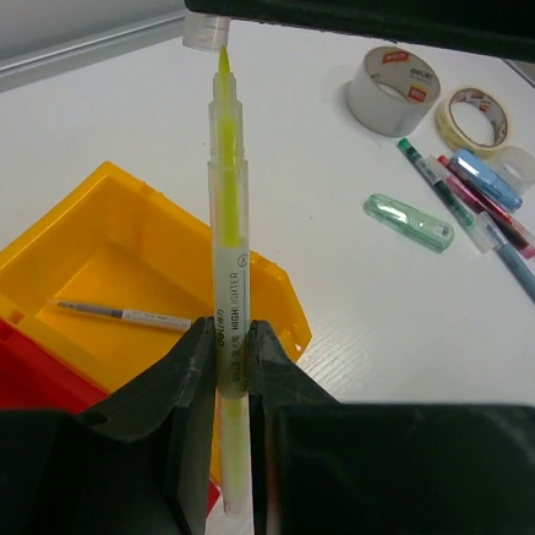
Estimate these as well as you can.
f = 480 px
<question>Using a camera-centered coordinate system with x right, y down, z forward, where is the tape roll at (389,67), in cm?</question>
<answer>(14.9, -22.3, 50.7)</answer>
